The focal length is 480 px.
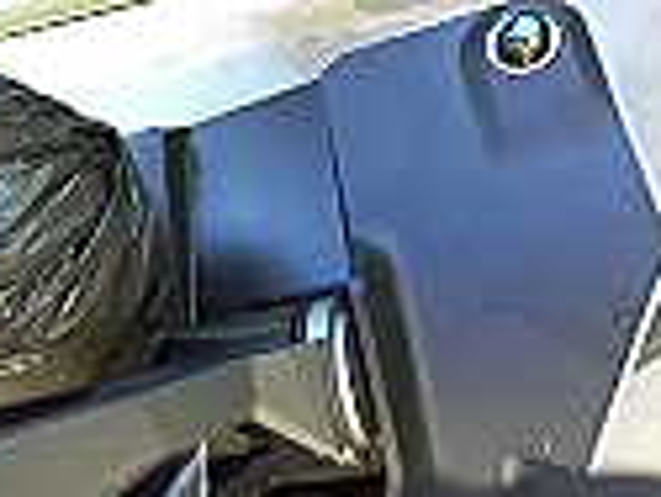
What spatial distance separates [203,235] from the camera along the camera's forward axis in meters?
0.521

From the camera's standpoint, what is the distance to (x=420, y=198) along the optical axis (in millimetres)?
414

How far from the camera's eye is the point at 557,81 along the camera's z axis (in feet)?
1.322

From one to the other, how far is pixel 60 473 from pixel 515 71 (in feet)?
1.377

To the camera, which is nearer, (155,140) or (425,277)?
(425,277)

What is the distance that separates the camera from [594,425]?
1.157ft

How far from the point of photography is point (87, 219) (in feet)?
0.980

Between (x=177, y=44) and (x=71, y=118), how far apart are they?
0.590 meters

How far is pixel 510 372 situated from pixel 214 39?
2.347ft

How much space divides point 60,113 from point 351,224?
240 millimetres

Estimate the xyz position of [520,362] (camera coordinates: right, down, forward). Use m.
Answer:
(0.142, 0.085, 0.371)

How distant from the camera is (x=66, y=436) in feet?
0.521

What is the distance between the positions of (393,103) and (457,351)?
0.224 metres

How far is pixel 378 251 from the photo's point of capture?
409 millimetres

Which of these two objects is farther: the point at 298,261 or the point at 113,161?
the point at 298,261

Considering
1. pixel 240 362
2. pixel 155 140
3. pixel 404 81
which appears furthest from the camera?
pixel 155 140

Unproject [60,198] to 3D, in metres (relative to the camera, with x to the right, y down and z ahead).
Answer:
(-0.170, -0.032, 0.288)

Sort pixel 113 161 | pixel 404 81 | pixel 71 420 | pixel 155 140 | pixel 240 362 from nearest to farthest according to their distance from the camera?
pixel 71 420
pixel 240 362
pixel 113 161
pixel 404 81
pixel 155 140

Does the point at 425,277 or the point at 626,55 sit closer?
the point at 425,277

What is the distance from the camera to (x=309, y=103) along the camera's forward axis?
0.493 meters

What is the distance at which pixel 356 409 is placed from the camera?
342 mm

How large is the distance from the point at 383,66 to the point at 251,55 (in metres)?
0.417

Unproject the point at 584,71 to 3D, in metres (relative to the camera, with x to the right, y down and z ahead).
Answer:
(0.201, -0.142, 0.399)
